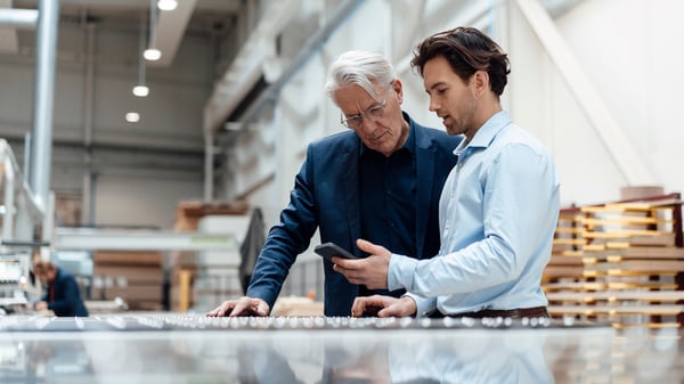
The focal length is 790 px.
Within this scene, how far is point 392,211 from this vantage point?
203 centimetres

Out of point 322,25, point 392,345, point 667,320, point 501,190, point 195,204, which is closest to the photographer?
point 392,345

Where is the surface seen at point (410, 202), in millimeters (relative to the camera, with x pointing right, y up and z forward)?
(175, -26, 2021)

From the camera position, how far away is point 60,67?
53.6 feet

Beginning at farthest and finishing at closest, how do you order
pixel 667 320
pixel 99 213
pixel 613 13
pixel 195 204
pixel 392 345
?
pixel 99 213, pixel 195 204, pixel 613 13, pixel 667 320, pixel 392 345

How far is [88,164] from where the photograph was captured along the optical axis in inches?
644

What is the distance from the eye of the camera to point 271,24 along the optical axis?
11.5 metres

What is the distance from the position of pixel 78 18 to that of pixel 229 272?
660 cm

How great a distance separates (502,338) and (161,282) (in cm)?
1443

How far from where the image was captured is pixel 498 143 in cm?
154

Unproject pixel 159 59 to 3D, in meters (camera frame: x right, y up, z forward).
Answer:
(-2.72, 1.96, 11.80)

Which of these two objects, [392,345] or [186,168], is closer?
[392,345]

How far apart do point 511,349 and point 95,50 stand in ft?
56.0

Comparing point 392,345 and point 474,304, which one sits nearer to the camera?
point 392,345

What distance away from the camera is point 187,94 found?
679 inches

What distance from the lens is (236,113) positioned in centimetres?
1633

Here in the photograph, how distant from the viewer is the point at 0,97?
49.7 ft

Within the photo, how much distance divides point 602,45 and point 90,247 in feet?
26.3

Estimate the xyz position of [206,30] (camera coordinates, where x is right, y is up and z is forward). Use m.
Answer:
(-2.93, 3.51, 17.25)

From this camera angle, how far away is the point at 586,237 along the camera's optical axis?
15.4 feet

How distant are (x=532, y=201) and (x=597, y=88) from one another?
14.2 ft

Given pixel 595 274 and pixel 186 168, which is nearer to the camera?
pixel 595 274

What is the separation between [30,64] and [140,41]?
99.1 inches
